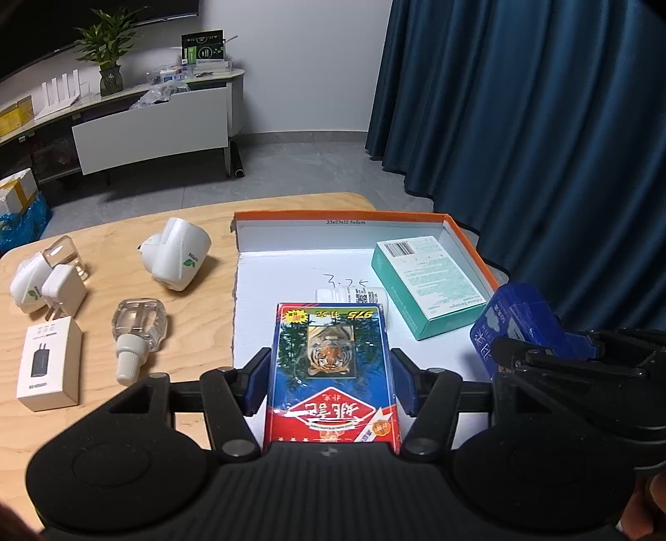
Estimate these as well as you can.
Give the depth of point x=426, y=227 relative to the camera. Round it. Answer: roughly 0.30 m
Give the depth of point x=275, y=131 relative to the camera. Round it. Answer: roughly 1.39 m
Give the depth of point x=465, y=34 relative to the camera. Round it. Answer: roughly 0.72 m
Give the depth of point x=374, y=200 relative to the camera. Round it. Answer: roughly 1.13 m
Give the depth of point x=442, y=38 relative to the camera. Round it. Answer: roughly 0.85 m
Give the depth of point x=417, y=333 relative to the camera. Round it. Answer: roughly 0.24 m
